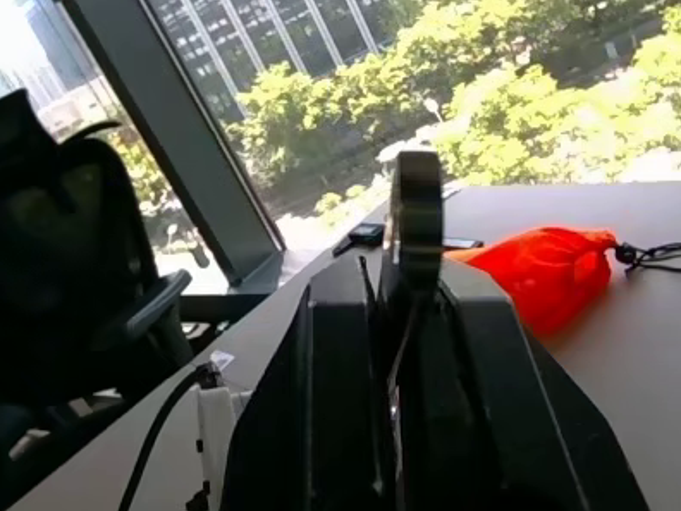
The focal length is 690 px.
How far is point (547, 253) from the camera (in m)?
0.54
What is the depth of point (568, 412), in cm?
6.7
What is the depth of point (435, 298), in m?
0.08
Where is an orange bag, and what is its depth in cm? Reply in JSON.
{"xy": [554, 269], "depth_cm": 53.4}
